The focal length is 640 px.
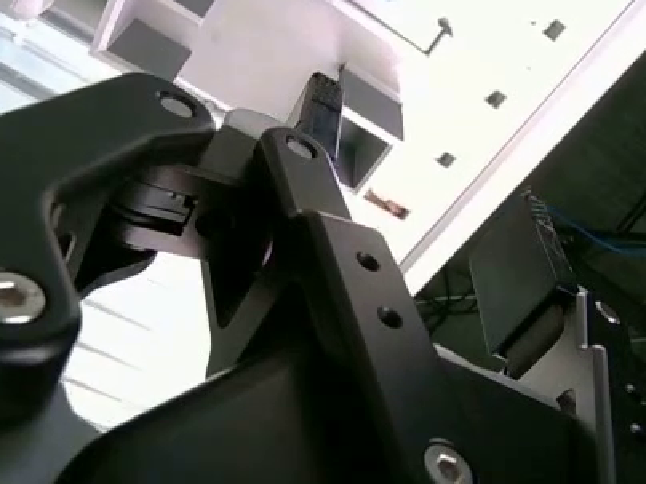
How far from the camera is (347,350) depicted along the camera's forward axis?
7.8cm

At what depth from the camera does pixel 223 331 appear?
0.11 meters

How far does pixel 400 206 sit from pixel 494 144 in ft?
0.20

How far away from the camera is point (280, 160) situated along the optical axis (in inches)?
4.36

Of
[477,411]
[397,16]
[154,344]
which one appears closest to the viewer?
[477,411]

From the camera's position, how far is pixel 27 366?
6.3 centimetres

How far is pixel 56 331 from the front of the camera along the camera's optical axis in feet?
0.21

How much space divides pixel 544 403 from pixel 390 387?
3.6cm

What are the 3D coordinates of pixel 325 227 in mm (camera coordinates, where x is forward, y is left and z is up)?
(95, -1, 2)

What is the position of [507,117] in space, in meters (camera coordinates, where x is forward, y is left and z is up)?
(0.312, -0.091, 0.061)

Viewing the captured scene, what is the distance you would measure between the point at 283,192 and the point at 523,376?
6.2 cm

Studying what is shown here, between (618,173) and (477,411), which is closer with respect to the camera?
(477,411)

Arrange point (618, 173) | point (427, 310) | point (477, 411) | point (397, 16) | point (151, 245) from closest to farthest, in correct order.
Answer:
point (477, 411)
point (151, 245)
point (397, 16)
point (618, 173)
point (427, 310)

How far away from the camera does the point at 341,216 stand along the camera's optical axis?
0.344ft

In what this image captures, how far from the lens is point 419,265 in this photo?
36.8cm

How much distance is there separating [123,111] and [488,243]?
0.10m

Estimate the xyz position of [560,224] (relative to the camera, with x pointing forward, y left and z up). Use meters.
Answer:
(1.322, -0.506, 0.038)

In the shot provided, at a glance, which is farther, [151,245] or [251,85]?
[251,85]

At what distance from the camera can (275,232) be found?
0.341 feet

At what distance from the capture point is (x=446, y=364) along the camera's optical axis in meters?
0.09

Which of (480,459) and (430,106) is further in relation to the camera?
(430,106)

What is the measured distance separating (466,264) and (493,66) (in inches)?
45.78

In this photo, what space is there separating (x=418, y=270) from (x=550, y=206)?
103.4 centimetres
